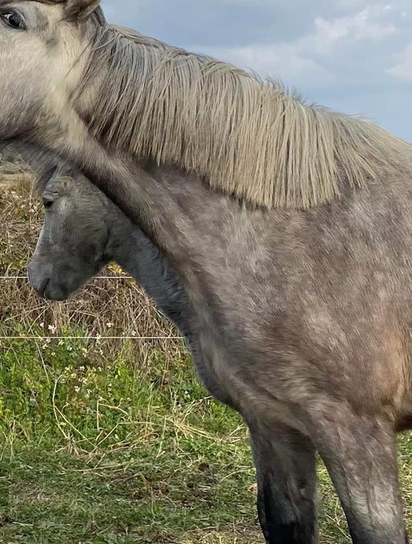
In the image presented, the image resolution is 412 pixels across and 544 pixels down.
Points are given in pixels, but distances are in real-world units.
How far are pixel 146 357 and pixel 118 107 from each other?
13.9 feet

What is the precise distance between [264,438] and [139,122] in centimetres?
126

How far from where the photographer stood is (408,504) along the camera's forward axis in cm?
533

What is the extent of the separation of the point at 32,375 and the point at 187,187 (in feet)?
12.7

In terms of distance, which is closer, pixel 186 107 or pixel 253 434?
pixel 186 107

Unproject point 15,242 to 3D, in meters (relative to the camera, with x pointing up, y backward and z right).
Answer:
(0.23, -7.10, -1.45)

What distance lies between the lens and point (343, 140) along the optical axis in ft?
10.5

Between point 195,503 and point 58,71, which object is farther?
point 195,503

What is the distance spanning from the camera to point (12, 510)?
16.7 feet

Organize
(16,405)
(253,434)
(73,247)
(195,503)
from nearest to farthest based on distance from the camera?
(253,434) → (73,247) → (195,503) → (16,405)

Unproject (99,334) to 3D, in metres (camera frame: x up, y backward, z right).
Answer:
(-0.47, -7.10, -0.81)

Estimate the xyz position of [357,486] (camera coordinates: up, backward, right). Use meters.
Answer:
(-0.67, -2.92, 0.47)

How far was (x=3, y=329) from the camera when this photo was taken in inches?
272

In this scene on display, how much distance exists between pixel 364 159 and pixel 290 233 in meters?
0.41

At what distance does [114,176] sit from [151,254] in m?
1.04

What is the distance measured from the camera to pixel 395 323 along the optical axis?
2.98 metres

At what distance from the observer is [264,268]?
296 centimetres

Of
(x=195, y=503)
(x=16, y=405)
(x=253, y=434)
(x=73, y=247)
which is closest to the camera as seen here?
(x=253, y=434)

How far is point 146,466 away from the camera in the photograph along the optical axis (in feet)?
18.9

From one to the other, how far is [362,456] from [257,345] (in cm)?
47

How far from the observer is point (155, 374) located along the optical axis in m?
6.97

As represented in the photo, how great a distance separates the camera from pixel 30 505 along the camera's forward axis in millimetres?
5137

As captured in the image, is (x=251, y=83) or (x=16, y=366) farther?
(x=16, y=366)
